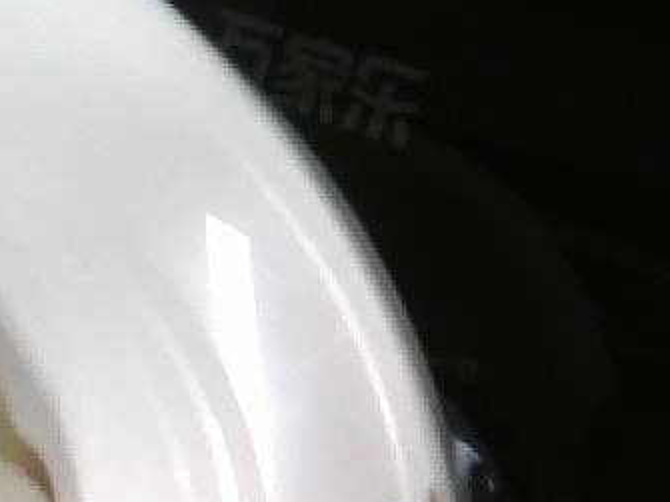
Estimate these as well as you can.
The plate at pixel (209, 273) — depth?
12.7cm
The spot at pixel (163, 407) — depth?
13.2cm
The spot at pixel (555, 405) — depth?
16.8cm
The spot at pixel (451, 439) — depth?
11.2cm
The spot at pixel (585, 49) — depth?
17.3cm
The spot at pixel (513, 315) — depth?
17.2cm
